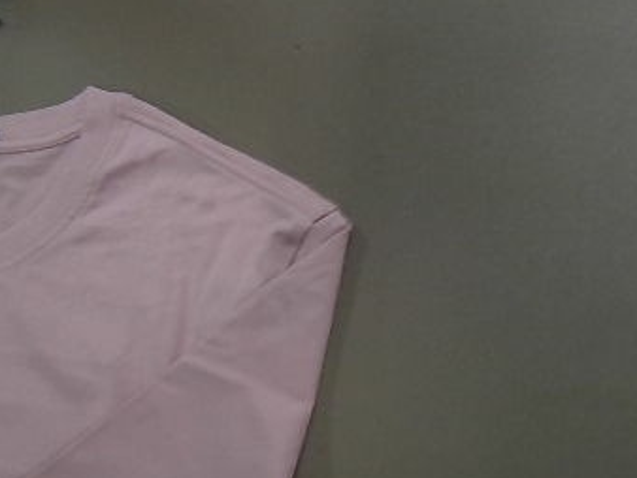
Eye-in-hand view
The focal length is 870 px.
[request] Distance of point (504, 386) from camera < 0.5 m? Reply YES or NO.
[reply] YES
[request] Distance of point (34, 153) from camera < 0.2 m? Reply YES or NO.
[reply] NO
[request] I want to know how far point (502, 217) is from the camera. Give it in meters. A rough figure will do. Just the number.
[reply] 0.38
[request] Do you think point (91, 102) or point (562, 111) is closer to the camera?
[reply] point (562, 111)
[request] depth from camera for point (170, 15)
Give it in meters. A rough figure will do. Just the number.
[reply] 0.47
